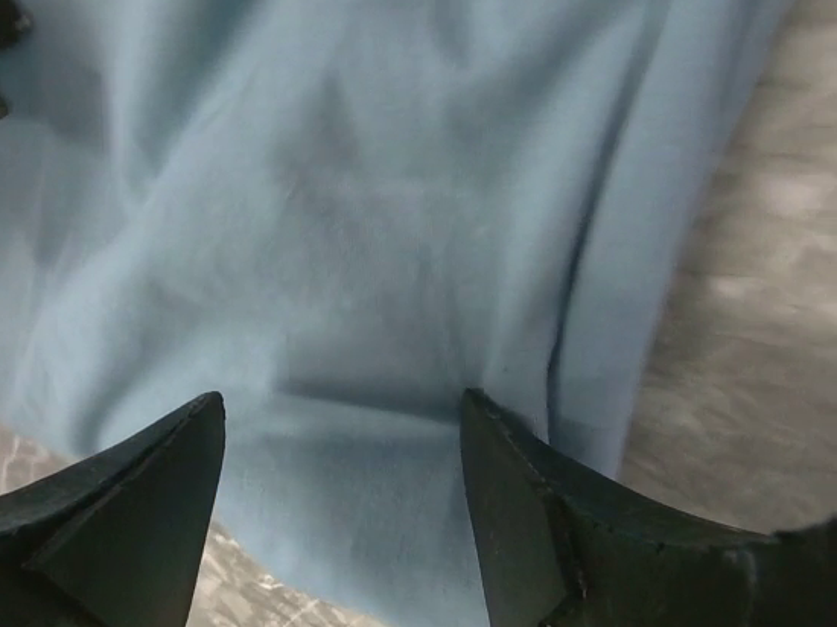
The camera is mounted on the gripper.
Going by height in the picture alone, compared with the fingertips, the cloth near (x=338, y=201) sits higher.
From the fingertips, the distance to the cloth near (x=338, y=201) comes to 5.0 cm.
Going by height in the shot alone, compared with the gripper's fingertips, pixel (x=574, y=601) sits lower.
